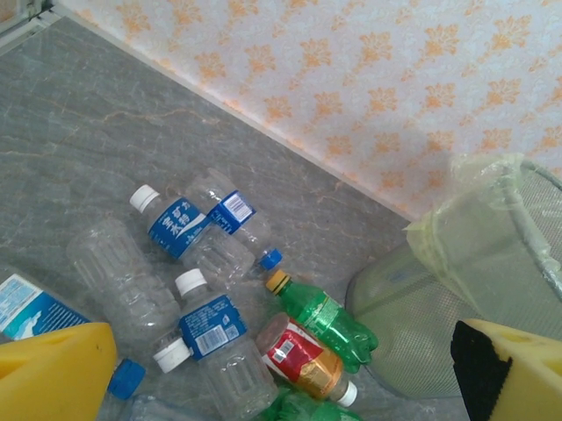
Q: Quick check: is the red-labelled bottle left or right of the hand in the frame?
A: Right
Q: relative to the red-labelled bottle, is the orange cap at (277, 281) down or up in the photo
A: Up
